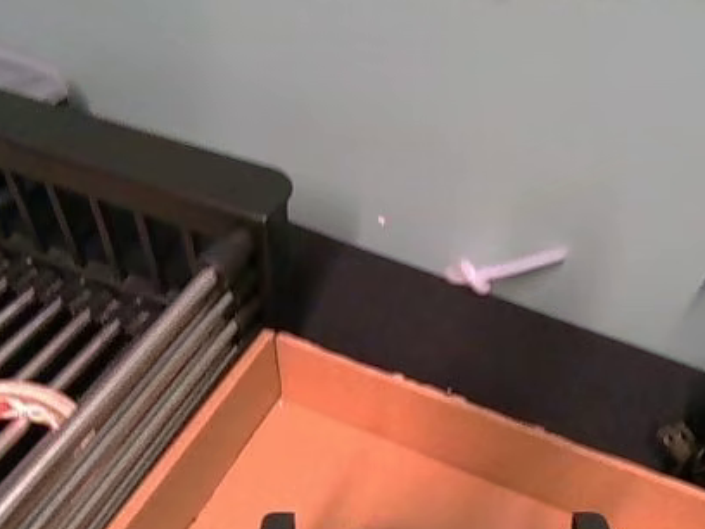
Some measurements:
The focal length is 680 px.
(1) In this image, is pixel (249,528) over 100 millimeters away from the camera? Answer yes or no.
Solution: Yes.
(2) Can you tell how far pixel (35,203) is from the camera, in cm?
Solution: Approximately 34.8 centimeters.
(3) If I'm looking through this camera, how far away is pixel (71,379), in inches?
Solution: I'd say 11.5 inches.
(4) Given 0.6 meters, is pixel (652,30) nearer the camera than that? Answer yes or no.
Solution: Yes.
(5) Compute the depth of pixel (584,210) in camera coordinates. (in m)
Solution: Estimated at 0.305 meters.
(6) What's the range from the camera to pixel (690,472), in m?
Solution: 0.240 meters.
